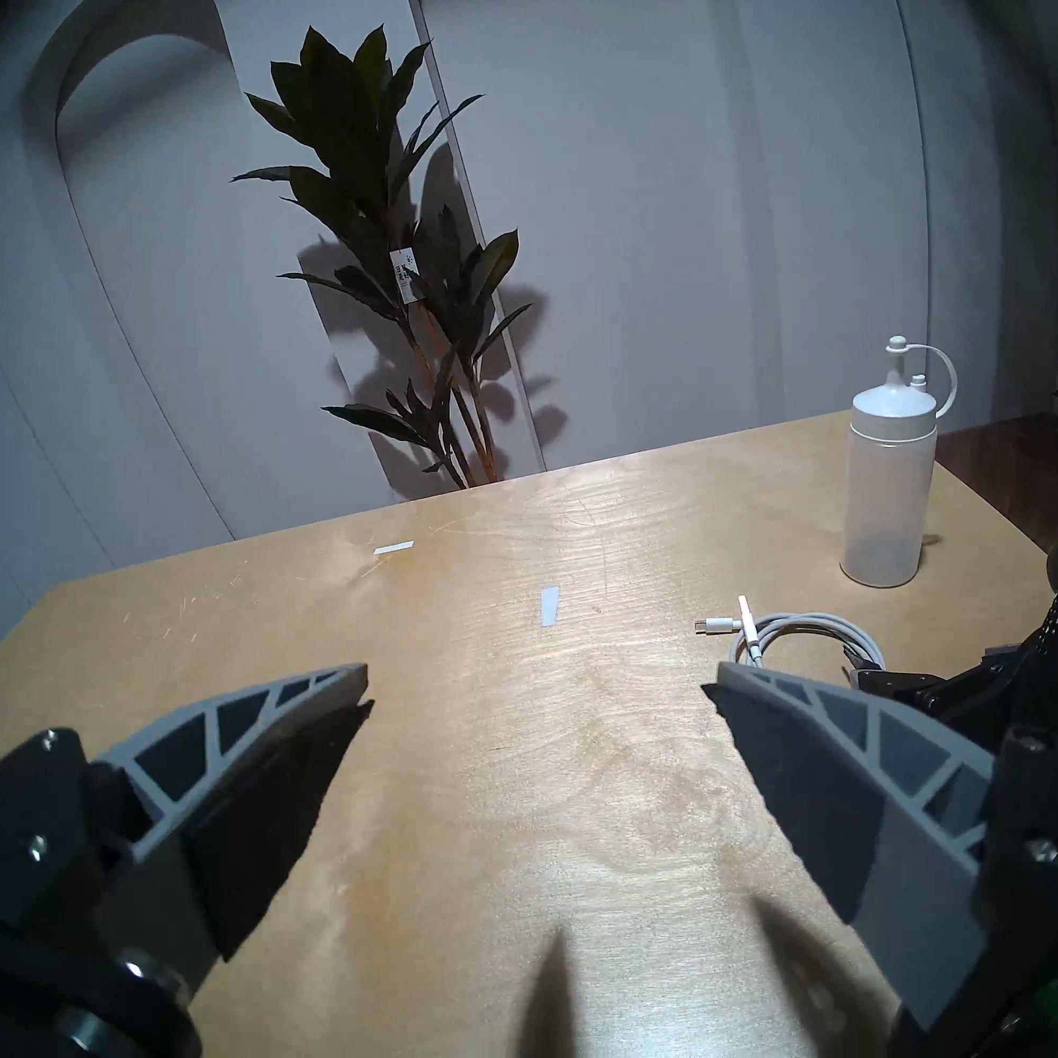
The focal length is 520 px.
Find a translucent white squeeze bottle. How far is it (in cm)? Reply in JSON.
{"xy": [888, 495], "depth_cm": 29.8}
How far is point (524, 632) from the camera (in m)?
0.387
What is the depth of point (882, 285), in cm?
140.8
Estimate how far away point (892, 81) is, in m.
1.114
